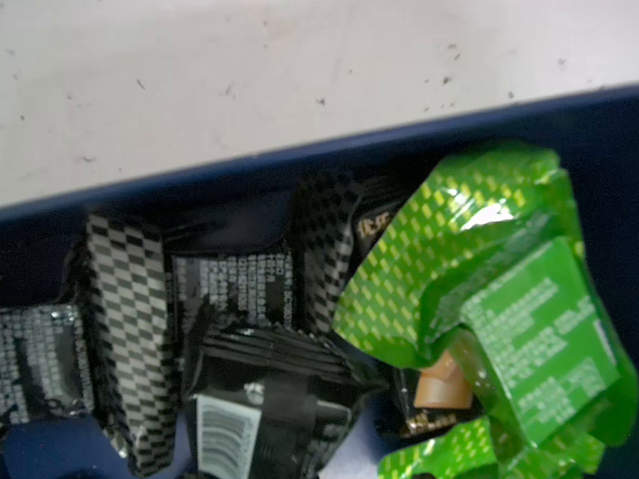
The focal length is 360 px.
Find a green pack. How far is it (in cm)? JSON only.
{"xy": [474, 280], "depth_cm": 9.1}
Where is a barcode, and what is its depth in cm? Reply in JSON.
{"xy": [226, 422], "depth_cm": 8.3}
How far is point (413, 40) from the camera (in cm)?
11.2
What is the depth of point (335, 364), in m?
0.09
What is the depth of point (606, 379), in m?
0.09
